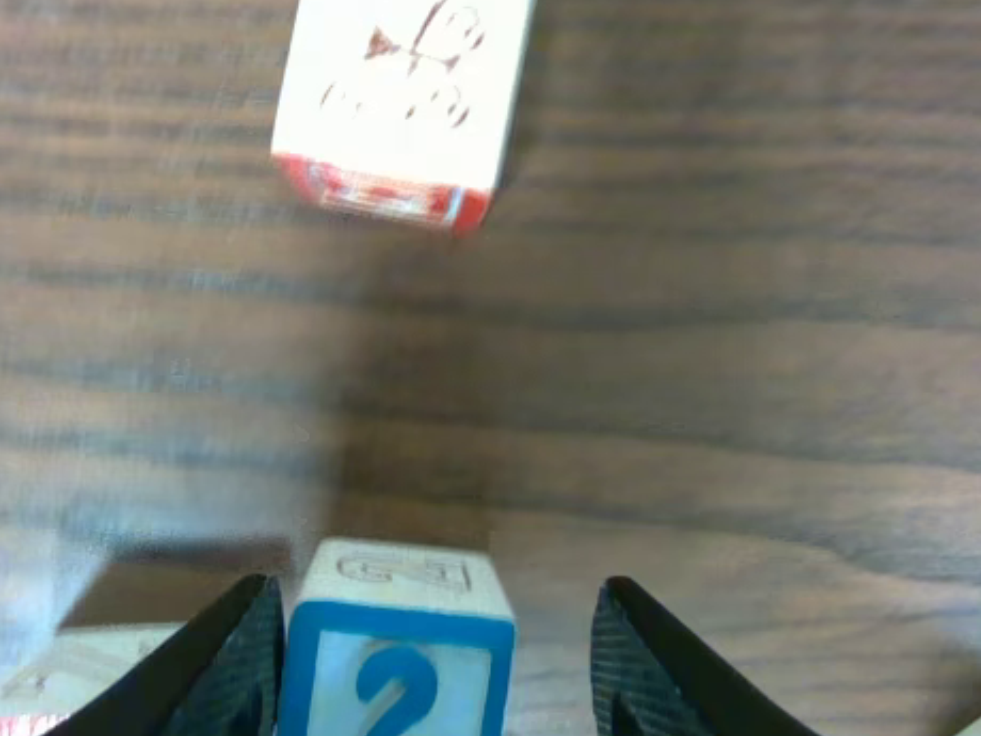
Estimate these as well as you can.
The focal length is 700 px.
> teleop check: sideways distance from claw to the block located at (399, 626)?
left: 3 mm
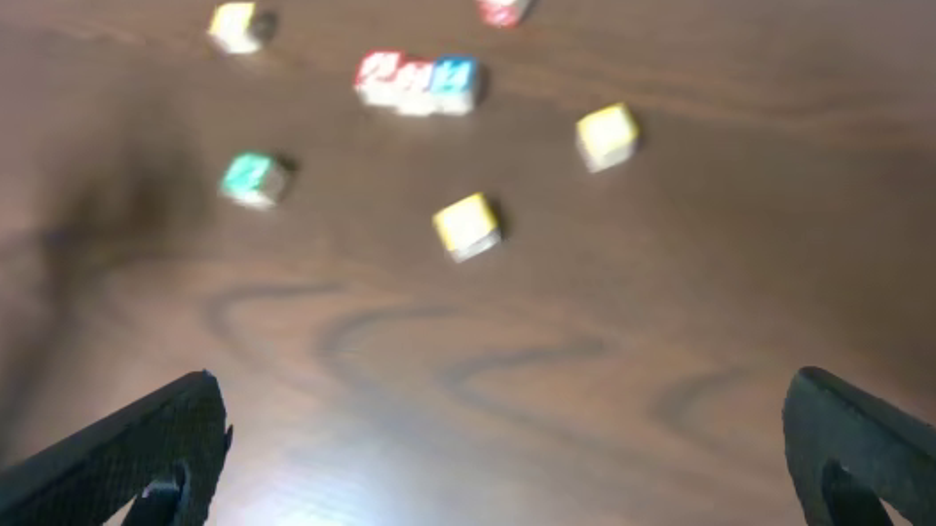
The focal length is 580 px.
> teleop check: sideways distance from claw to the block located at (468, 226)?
left: 21 mm
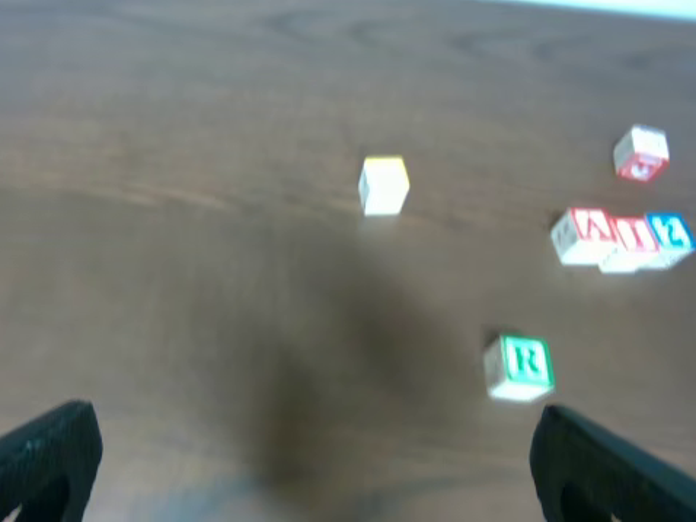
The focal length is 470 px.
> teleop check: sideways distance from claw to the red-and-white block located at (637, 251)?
right: 236 mm
